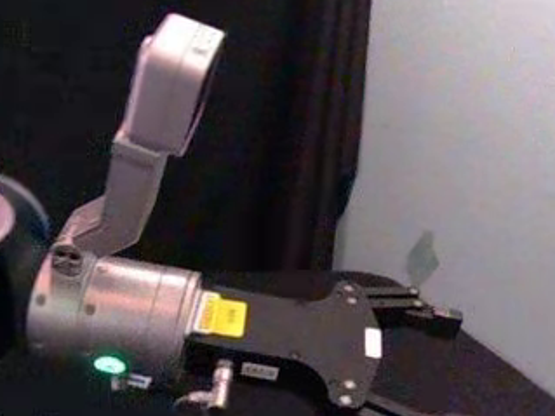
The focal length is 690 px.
[request] Given 500 mm, is the surface at 494,112 nearer the camera than that? Reply YES or NO.
[reply] NO
[request] How far away from the viewer does the surface at 407,188 sit, in millimeters? Tell me briefly.
[reply] The surface at 407,188 sits 851 mm from the camera.
[request] Is the surface at 402,254 less than 2000 mm away from where the picture was taken? Reply YES or NO.
[reply] YES
[request] Let me check the distance from the surface at 136,409 to the surface at 407,188. Measure in millimeters. Answer in a sentence.
[reply] The surface at 136,409 and the surface at 407,188 sit about 467 mm from each other.
[request] How far does the surface at 108,331 lie from the point of view of this shot, in millimeters? Answer in a sentence.
[reply] The range from the camera to the surface at 108,331 is 330 mm.
[request] Pick the farther one: the surface at 481,291 or the surface at 136,409. Answer in a sentence.
[reply] Of the surface at 481,291 and the surface at 136,409, the one farther from the camera is the surface at 481,291.
